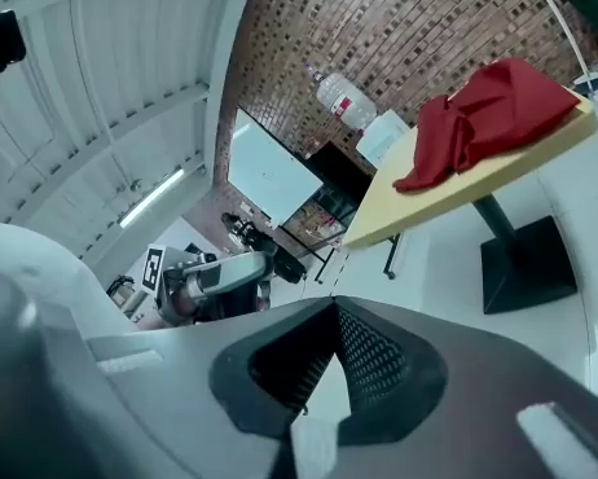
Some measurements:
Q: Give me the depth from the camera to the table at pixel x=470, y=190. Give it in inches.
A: Approximately 9.0 in.
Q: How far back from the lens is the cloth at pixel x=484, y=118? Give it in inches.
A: Estimated at 9.0 in.
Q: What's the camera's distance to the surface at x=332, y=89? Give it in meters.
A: 1.063 m, roughly.
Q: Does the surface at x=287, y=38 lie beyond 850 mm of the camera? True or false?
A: true
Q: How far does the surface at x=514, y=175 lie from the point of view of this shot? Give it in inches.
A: The camera is 6.5 in from the surface at x=514, y=175.
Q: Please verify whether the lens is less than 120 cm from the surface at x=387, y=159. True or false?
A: true
